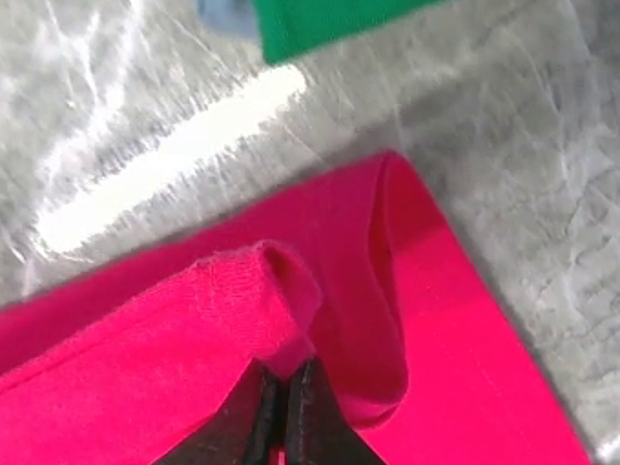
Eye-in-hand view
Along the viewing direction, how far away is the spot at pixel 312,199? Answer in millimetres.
approximately 198mm

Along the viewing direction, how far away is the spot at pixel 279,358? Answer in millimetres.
approximately 138mm

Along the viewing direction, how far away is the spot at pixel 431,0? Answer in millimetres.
approximately 133mm

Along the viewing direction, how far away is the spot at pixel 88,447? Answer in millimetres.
approximately 170mm

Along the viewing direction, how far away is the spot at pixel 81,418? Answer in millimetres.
approximately 167mm

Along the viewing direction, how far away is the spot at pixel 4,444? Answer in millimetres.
approximately 175mm

